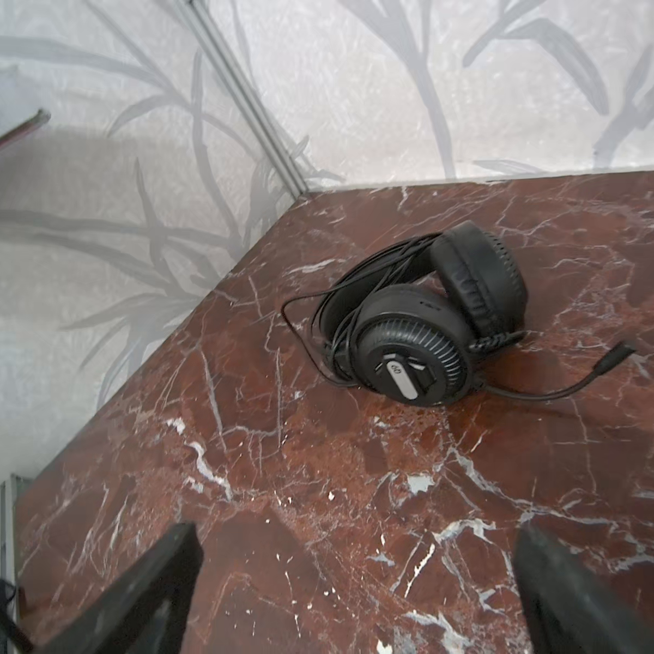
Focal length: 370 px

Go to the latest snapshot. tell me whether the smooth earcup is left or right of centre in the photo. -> Right
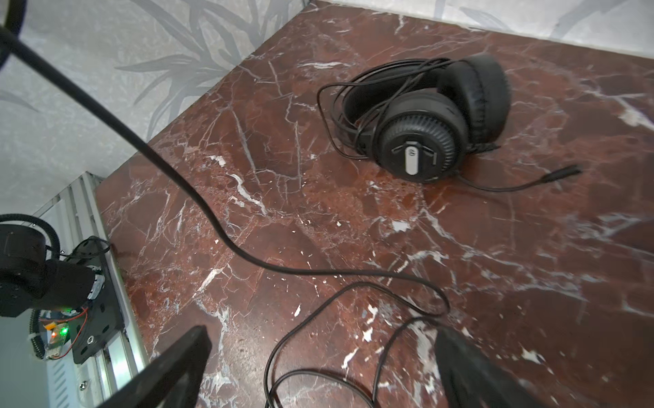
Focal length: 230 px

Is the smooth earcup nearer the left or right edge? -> Right
